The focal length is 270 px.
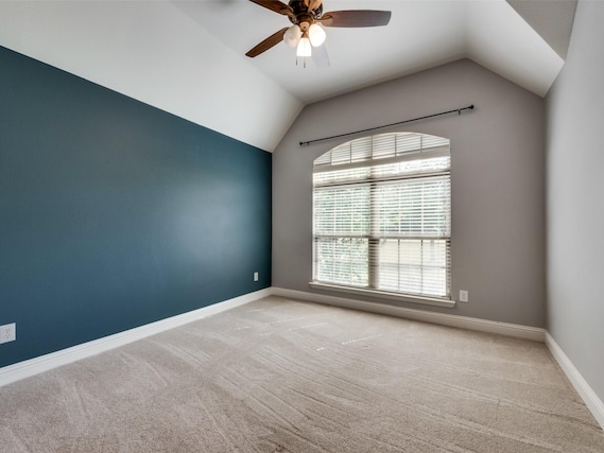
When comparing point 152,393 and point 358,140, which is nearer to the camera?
point 152,393

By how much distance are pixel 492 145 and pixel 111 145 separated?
3.81 m

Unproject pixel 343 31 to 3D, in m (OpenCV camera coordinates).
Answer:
(0.38, -1.84, 2.56)

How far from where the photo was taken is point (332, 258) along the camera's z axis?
396cm

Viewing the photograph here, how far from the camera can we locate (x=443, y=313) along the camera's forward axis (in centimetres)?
316

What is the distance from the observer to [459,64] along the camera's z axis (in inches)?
122

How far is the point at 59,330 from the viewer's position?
2079mm

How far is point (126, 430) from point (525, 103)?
4.16 metres

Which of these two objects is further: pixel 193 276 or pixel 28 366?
pixel 193 276

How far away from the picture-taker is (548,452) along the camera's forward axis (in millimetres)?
1398

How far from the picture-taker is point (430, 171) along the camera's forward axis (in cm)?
324

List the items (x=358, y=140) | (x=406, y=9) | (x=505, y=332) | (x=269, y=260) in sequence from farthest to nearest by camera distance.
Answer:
(x=269, y=260) → (x=358, y=140) → (x=505, y=332) → (x=406, y=9)

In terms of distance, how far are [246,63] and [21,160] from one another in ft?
7.59

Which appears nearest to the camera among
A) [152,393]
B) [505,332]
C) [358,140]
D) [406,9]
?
[152,393]

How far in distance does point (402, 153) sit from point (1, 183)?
3796 mm

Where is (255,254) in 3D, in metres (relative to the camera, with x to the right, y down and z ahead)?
(-0.74, 0.43, 4.12)

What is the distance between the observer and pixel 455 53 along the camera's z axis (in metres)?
2.97

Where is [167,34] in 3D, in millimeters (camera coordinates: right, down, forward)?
(-1213, -1721, 2339)

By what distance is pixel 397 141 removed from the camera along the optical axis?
11.3 ft

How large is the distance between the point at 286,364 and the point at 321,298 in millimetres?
1822

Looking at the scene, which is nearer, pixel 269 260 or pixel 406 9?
pixel 406 9

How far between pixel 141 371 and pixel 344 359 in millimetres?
1620

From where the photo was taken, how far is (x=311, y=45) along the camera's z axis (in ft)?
6.81
